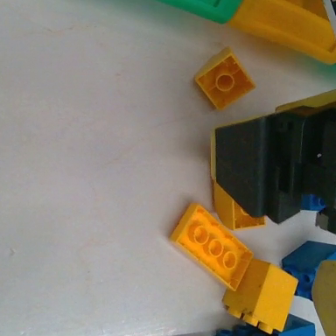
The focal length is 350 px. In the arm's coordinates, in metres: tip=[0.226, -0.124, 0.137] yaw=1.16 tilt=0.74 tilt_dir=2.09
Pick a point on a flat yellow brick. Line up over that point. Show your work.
Flat yellow brick: pixel (210, 241)
Where the gripper would land: (40, 235)
Error right in the picture ≈ 0.115 m
Error up in the picture ≈ -0.011 m
Picture right, in the arm's axes = (cos(yaw), sin(yaw)) = (cos(1.16), sin(1.16)) = (0.399, 0.917)
Picture up, in the arm's axes = (-sin(yaw), cos(yaw)) = (-0.917, 0.399)
Move = error right · picture right + error up · picture up = 0.115 · (0.399, 0.917) + (-0.011) · (-0.917, 0.399) = (0.056, 0.101) m
Goal = tip + move = (0.226, -0.124) + (0.056, 0.101) = (0.282, -0.023) m
Distance to move = √(0.056² + 0.101²) = 0.115 m
Lined up to begin with (within 0.02 m)? 0.115 ≥ 0.02, so no
